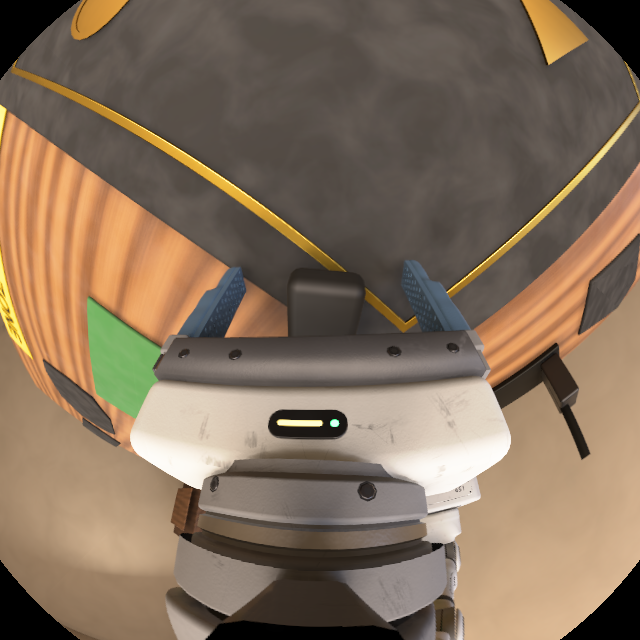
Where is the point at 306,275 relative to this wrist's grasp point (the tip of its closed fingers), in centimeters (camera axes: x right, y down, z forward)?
(-1.0, 0.3, -0.9)

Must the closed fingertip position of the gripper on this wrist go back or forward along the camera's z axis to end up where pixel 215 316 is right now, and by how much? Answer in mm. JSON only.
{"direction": "back", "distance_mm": 41}

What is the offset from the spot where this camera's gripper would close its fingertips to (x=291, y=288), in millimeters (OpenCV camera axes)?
(-19, 11, -12)

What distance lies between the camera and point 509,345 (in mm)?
236

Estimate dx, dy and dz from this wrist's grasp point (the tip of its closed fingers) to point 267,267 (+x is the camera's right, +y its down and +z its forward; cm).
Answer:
(-3.9, -0.7, 0.8)

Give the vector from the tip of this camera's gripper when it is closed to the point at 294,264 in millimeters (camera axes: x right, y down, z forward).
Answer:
(-19, -8, 6)

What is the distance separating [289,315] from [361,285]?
53 mm

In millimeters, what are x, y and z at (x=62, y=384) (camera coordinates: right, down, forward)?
(-704, 176, 369)

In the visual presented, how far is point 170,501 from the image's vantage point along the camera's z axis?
1441 millimetres

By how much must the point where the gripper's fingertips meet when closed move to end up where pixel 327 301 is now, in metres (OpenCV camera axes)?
(0.003, 0.019, -0.009)

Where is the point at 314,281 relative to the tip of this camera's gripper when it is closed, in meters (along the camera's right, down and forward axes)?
(-0.005, 0.007, -0.012)

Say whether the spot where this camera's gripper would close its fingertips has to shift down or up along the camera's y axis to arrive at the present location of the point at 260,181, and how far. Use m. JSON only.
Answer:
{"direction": "up", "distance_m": 0.055}

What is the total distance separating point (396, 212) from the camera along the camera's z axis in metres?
0.140

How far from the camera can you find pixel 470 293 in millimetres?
177

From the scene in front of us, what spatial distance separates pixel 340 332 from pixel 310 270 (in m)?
0.048

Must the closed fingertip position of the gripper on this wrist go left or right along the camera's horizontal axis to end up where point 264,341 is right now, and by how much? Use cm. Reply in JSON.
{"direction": "left", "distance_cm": 2.0}

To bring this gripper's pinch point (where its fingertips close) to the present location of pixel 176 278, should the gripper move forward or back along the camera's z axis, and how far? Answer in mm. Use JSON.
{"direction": "forward", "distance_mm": 27}

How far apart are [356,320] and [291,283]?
1.99 inches

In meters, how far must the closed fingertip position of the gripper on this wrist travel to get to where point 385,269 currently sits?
0.047

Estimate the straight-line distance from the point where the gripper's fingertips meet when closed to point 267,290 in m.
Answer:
0.047
